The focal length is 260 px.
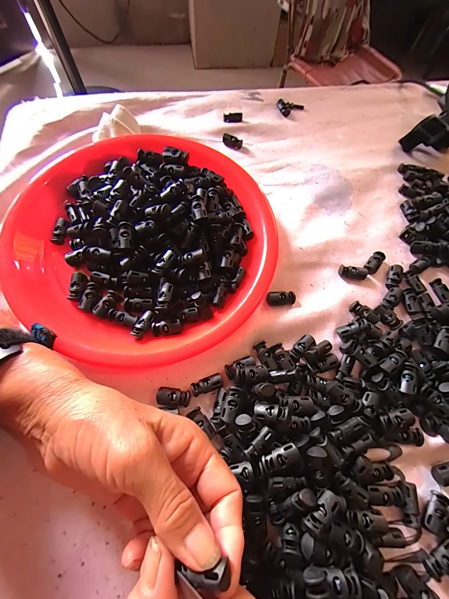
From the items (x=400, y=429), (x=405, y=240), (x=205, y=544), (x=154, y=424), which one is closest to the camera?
(x=205, y=544)

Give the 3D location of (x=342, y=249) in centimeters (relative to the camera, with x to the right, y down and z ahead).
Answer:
(13.2, -5.6, 28.7)

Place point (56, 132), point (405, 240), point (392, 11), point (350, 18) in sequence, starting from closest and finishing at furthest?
point (405, 240) → point (56, 132) → point (350, 18) → point (392, 11)

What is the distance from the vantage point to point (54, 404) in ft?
0.505

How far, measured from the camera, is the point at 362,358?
224 mm

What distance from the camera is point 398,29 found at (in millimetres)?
1235

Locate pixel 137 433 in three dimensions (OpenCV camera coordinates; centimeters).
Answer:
(-4.8, 7.4, 14.0)

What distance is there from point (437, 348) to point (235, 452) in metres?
0.201

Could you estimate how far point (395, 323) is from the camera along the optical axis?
25.1 centimetres

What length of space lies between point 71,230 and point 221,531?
276 mm

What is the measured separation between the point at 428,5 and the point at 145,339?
1.944 m

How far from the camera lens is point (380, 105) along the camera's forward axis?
15.78 inches

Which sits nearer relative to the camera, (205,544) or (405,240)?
(205,544)

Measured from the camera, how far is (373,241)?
0.971ft

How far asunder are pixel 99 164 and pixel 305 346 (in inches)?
11.33

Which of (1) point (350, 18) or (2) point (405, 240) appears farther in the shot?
(1) point (350, 18)

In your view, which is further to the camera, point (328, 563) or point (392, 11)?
point (392, 11)

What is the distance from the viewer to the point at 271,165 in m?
0.337

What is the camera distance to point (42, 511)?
184mm

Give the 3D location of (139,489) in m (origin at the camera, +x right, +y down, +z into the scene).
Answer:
(-0.042, 0.095, 0.128)

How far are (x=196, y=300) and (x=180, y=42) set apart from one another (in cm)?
175.0

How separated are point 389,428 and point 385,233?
0.700 feet

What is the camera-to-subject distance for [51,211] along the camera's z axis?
263 millimetres
